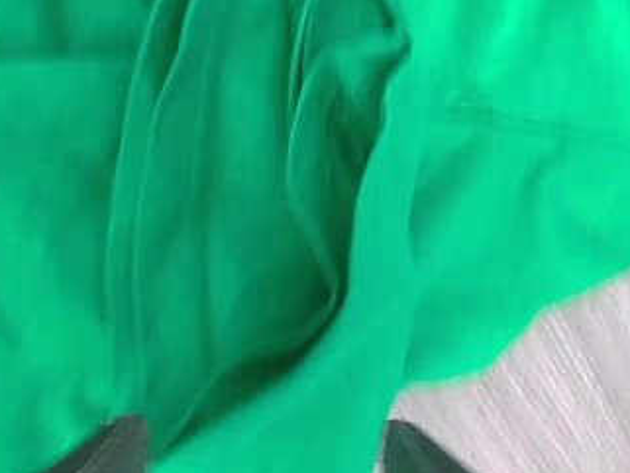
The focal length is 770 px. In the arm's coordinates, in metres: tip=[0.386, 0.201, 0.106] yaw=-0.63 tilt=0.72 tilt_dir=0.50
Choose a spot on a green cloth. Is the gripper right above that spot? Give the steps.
Green cloth: at (26, 156)
Spot straight below the gripper: (173, 347)
Gap right in the image ≈ -0.036 m
Gap up in the image ≈ 0.053 m
Image right, in the arm's axes = (cos(yaw), sin(yaw)) = (cos(-0.63), sin(-0.63)) = (0.808, -0.589)
Image up, in the arm's axes = (-sin(yaw), cos(yaw)) = (0.589, 0.808)
Move = gap right × image right + gap up × image up = -0.036 × (0.808, -0.589) + 0.053 × (0.589, 0.808) = (0.002, 0.064) m
Target = tip + move = (0.386, 0.201) + (0.002, 0.064) = (0.388, 0.265) m
Distance to move = √(0.002² + 0.064²) = 0.064 m
Lined up (within 0.02 m)? 0.064 ≥ 0.02, so no
